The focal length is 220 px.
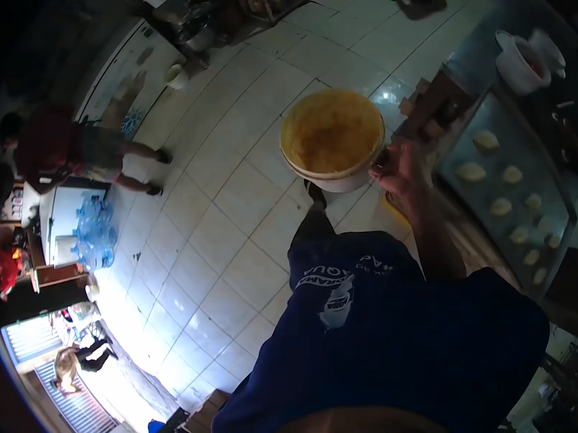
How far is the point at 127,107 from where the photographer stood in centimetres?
166.3

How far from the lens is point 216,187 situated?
1.663 metres

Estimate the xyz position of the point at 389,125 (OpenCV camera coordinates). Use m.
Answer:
(0.720, -0.669, 1.401)

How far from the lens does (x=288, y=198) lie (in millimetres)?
1533

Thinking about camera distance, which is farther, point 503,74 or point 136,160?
point 136,160

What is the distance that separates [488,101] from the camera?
0.424 meters

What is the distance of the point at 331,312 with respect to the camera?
9.63 inches

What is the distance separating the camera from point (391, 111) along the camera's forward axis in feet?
4.521

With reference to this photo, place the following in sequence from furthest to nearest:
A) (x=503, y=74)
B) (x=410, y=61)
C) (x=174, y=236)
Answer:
(x=174, y=236) → (x=410, y=61) → (x=503, y=74)

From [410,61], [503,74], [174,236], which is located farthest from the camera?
[174,236]

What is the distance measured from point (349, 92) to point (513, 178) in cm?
54.2

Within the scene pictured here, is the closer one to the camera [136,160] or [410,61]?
[410,61]

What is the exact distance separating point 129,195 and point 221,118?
4.233 ft

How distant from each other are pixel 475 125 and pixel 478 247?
1.342ft

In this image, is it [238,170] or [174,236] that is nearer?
[238,170]

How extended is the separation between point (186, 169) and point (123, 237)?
123.4 cm

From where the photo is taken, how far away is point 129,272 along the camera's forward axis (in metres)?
2.020

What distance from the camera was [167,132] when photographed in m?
1.760

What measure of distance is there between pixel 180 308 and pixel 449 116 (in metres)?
2.581

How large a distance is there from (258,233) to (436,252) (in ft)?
4.386

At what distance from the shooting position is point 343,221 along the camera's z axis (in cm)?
145.8

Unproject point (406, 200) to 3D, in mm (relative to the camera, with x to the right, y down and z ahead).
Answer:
(207, -28, 352)

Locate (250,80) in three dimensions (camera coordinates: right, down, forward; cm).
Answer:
(-35.7, -112.3, 158.0)
